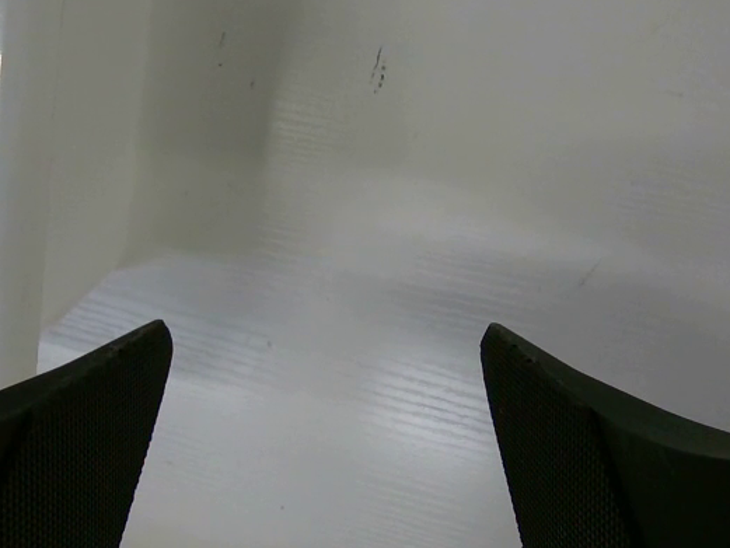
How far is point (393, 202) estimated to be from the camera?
0.250 meters

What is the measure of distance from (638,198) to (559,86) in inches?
2.37

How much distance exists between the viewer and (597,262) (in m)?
0.251

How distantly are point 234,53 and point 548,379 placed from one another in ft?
0.663

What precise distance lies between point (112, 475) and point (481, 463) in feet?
0.674

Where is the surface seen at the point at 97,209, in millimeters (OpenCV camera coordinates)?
(-129, -31, 258)

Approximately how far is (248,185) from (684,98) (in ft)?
0.632

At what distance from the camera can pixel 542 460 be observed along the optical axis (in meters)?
0.103

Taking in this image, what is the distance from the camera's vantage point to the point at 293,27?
0.774ft

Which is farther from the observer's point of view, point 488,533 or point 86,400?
point 488,533

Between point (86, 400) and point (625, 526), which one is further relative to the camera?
point (86, 400)

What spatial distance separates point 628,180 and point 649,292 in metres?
0.052

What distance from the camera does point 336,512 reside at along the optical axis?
28.8 centimetres

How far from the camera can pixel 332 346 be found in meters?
0.267

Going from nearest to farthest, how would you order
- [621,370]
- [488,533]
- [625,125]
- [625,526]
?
[625,526], [625,125], [621,370], [488,533]

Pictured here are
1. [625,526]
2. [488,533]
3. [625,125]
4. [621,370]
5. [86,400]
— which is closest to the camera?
[625,526]

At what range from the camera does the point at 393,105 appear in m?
0.241

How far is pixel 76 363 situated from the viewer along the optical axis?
10.5cm

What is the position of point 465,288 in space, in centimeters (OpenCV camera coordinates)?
(4.7, 0.6, 25.7)

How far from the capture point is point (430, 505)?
0.284 meters

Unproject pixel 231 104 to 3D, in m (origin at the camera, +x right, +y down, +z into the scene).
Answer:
(-0.060, -0.077, 0.245)

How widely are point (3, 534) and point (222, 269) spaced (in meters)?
0.191

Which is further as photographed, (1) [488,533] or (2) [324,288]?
(1) [488,533]
